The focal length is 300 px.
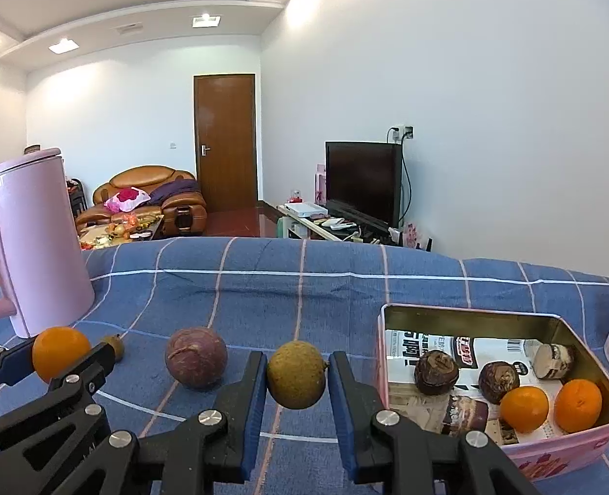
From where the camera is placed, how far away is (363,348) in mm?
262

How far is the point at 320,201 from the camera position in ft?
7.947

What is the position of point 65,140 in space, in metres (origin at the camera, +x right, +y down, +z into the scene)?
(-3.274, -1.623, 3.009)

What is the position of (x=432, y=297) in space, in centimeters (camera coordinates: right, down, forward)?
(13.2, 4.8, 28.7)

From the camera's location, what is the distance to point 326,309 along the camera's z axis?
29.3cm

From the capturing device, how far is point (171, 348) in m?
0.196

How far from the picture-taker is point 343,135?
7.071 feet

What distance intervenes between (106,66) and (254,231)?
3.317m

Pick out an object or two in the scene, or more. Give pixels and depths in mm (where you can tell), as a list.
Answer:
- pink tin (536, 454)
- yellow-brown round fruit (296, 376): 104 mm
- purple passion fruit (196, 358): 194 mm
- small brown fruit (116, 345)

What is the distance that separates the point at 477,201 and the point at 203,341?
1.314 m

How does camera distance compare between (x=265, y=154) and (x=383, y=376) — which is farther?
(x=265, y=154)

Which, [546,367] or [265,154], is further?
[265,154]

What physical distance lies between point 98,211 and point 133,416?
335.4 centimetres

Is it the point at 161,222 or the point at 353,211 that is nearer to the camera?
the point at 353,211

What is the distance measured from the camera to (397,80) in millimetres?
1505

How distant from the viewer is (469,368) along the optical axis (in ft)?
0.738

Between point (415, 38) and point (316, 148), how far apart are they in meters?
1.433

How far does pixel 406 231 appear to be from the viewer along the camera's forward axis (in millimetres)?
1483
